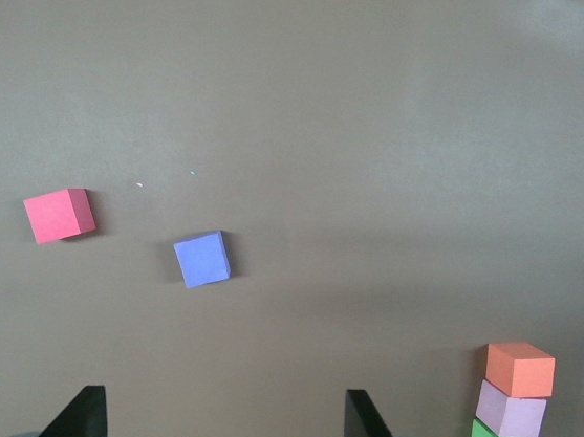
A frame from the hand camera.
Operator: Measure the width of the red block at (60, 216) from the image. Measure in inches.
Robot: 3.1 in
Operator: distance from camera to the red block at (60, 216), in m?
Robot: 0.522 m
